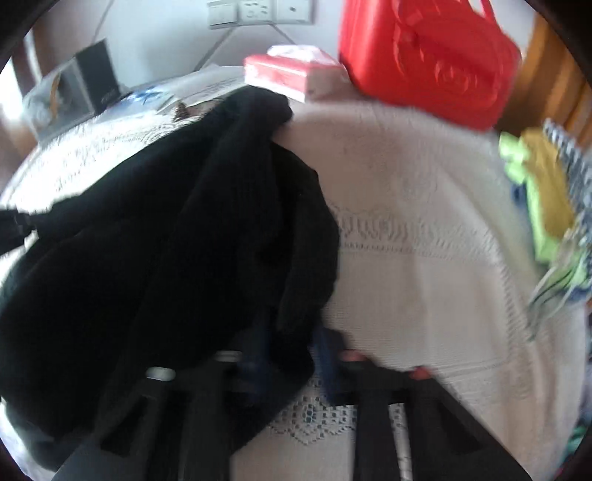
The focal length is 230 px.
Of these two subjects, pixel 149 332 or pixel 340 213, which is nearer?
pixel 149 332

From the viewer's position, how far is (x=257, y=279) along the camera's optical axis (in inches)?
5.22

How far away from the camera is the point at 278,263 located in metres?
0.14

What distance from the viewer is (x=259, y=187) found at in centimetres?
15.2

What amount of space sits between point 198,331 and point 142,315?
40 mm

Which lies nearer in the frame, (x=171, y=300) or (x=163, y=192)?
(x=171, y=300)

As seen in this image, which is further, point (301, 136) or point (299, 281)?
point (301, 136)

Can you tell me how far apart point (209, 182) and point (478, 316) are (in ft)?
0.77

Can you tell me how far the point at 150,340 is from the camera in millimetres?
111

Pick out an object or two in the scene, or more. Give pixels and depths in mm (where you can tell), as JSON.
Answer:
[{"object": "garment", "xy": [167, 241]}, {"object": "red tissue pack", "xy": [292, 74], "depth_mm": 234}, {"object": "red plastic case", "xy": [426, 63]}]

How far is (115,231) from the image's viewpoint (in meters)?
0.14

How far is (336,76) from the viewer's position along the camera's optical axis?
0.824 ft

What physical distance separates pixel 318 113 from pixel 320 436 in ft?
1.06

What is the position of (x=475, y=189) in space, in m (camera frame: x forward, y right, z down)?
(0.207, 0.230, -0.078)

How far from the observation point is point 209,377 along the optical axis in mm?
67

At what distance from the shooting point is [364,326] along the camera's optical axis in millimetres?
135

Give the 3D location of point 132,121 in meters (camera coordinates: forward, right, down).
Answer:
(0.258, -0.258, -0.213)

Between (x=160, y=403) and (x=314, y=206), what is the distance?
0.463 feet
